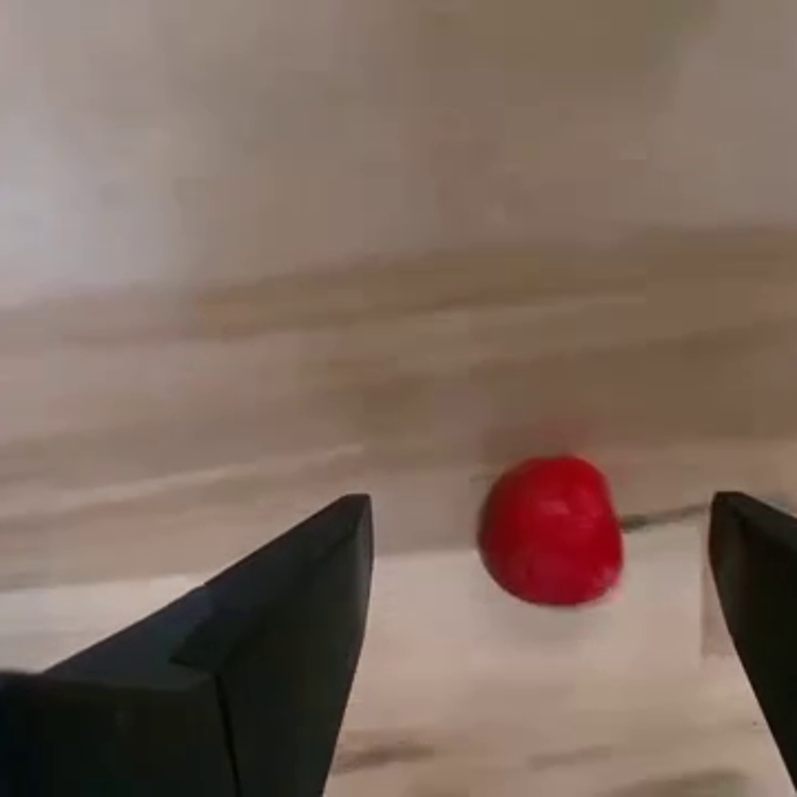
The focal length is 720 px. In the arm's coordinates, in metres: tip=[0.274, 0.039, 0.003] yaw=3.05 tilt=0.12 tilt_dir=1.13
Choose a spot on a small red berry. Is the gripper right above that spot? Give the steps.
Small red berry: pixel (552, 534)
Spot straight below the gripper: (554, 524)
Gap right in the picture ≈ 0.000 m
Gap up in the picture ≈ -0.001 m
Picture right, in the arm's axes = (cos(yaw), sin(yaw)) = (cos(3.05), sin(3.05)) = (-0.996, 0.091)
Picture up, in the arm's axes = (-sin(yaw), cos(yaw)) = (-0.091, -0.996)
Move = gap right · picture right + gap up · picture up = 0.000 · (-0.996, 0.091) + (-0.001) · (-0.091, -0.996) = (0.000, 0.001) m
Target = tip + move = (0.274, 0.039) + (0.000, 0.001) = (0.274, 0.040) m
Distance to move = √(0.000² + 0.001²) = 0.001 m
Lined up (within 0.02 m)? 0.001 < 0.02, so yes
